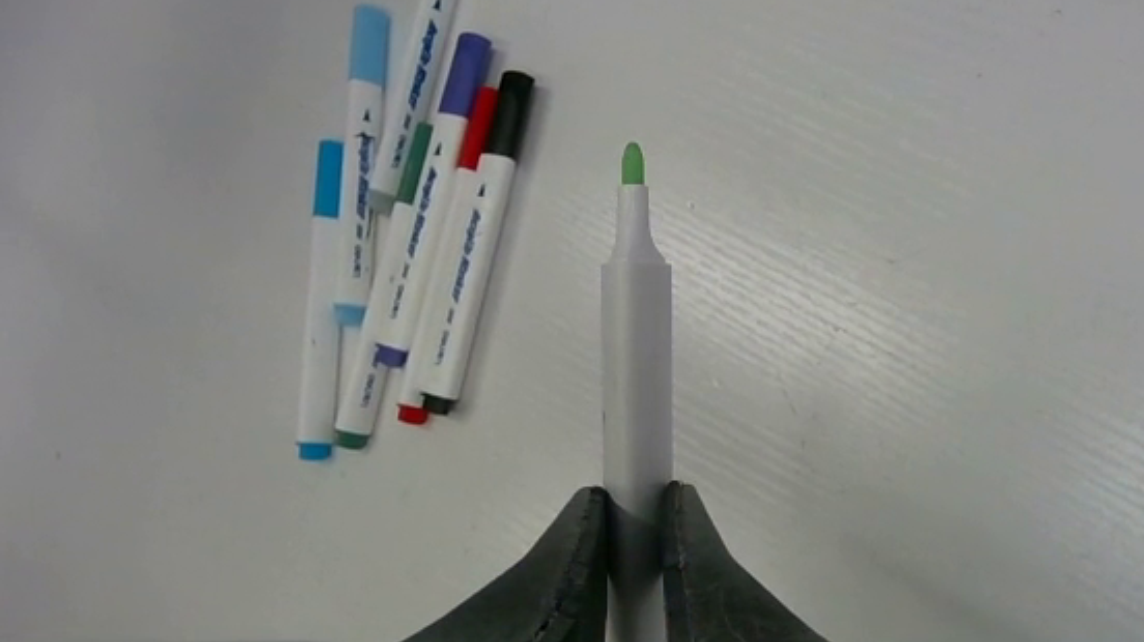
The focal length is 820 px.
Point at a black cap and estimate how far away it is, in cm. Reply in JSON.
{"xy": [519, 83], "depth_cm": 27.9}
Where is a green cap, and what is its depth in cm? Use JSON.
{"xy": [421, 139], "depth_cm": 29.3}
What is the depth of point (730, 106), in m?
0.261
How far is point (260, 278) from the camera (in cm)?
32.5
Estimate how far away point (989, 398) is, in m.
0.228
